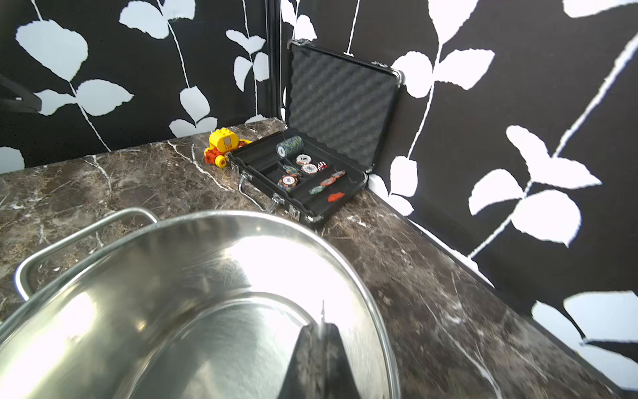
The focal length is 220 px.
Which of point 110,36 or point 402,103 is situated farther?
point 110,36

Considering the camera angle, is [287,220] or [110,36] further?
[110,36]

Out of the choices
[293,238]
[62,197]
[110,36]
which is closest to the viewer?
[293,238]

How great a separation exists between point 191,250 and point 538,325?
55.1cm

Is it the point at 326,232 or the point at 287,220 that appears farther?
the point at 326,232

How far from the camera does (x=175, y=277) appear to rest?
25.6 cm

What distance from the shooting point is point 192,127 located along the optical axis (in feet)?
2.274

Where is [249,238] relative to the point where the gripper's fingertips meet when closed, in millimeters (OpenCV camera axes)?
(-78, -15, 163)

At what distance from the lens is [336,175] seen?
542 mm

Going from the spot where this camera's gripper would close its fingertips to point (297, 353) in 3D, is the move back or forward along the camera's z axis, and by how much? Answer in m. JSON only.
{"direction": "back", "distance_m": 0.020}

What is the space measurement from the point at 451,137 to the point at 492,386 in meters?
0.354

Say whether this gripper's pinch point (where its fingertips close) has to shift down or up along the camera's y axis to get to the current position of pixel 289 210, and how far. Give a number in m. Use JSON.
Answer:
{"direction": "up", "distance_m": 0.040}

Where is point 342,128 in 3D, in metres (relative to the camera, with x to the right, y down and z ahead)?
(0.065, -0.174, 0.548)

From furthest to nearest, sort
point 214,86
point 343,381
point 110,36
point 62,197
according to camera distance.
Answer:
point 214,86, point 110,36, point 62,197, point 343,381

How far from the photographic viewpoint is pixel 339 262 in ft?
0.678

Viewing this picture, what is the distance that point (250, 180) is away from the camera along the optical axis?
50.3 centimetres

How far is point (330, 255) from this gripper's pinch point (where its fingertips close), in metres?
0.121

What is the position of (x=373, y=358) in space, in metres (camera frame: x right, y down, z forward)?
(0.043, 0.106, 0.165)

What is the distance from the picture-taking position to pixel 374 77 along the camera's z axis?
44.9 cm

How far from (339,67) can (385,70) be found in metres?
0.109

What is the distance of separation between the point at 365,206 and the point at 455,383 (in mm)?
316

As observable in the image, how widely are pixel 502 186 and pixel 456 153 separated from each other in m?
0.087

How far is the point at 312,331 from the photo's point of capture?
8.6 cm

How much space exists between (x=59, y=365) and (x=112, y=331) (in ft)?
0.133

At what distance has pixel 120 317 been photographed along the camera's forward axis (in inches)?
8.78

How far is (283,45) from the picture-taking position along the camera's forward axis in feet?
2.243

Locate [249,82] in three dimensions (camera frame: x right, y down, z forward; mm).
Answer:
(-217, -371, 726)
